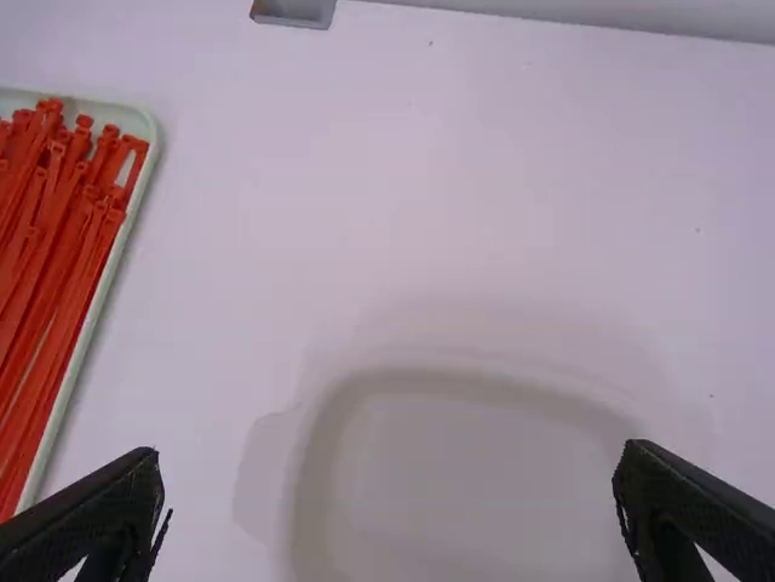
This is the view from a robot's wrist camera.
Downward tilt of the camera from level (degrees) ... 72°
